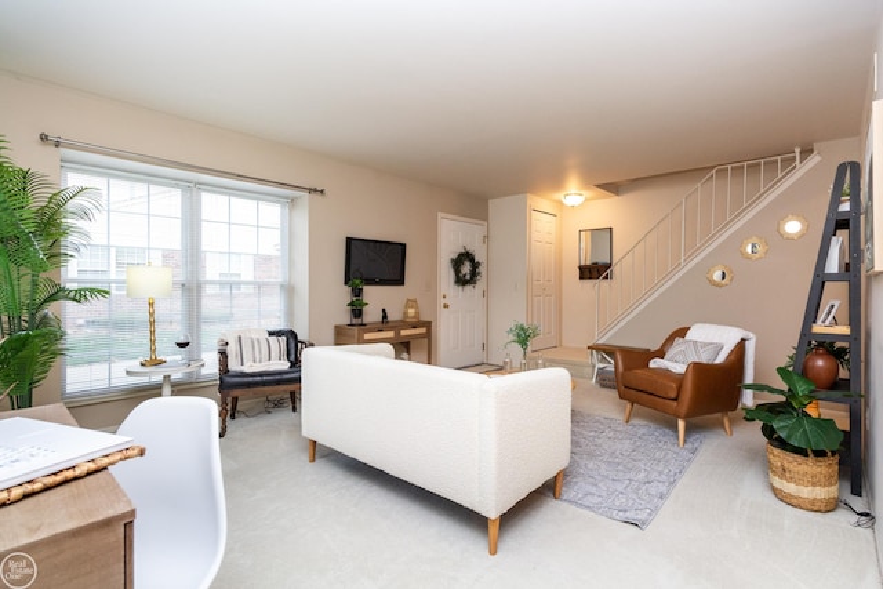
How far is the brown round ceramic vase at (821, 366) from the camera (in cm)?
255.9
